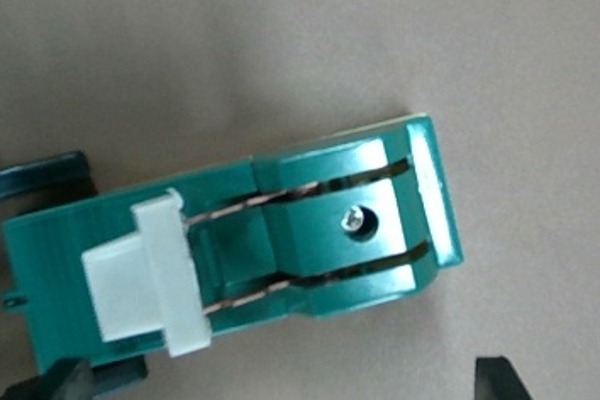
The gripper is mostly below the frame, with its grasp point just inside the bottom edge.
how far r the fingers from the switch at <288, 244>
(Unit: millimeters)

35

